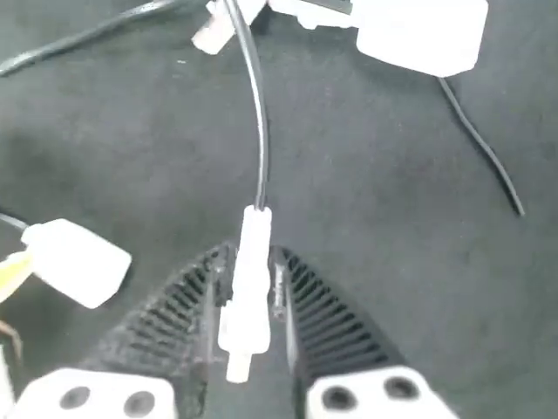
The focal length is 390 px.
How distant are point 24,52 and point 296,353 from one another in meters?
0.205

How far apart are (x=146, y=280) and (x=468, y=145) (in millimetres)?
198

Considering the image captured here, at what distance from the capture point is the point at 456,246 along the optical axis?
229mm

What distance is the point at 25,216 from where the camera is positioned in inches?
9.01

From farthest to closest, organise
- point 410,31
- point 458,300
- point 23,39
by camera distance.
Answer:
point 458,300 → point 23,39 → point 410,31

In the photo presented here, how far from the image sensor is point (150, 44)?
0.639 ft

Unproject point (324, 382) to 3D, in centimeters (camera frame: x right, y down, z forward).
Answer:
(1.0, 3.5, 7.7)

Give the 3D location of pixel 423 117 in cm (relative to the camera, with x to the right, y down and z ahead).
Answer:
(7.7, -4.4, 20.4)

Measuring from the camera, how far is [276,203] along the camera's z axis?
222mm

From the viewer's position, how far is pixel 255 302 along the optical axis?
120mm

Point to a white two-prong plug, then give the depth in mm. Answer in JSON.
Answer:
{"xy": [246, 289], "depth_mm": 121}

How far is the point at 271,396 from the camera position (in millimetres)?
269

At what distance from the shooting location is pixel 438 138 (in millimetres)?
207

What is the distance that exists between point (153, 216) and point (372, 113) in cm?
13.4

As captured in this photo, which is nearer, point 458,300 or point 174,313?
point 174,313

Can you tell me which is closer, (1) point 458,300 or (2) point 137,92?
(2) point 137,92

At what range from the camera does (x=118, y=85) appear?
20.2 cm

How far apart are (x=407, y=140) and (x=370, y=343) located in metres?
0.145
